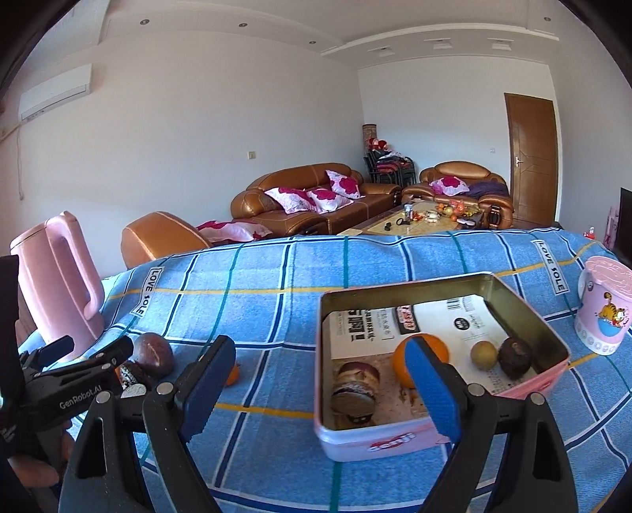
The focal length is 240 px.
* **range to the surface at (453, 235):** 0.3 meters
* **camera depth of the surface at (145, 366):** 0.2 meters
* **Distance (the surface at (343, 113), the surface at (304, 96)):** 0.9 meters
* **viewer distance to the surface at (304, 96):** 2.7 meters
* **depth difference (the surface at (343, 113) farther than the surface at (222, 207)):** 1.1 meters
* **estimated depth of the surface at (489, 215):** 2.3 meters
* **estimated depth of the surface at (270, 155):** 2.6 meters
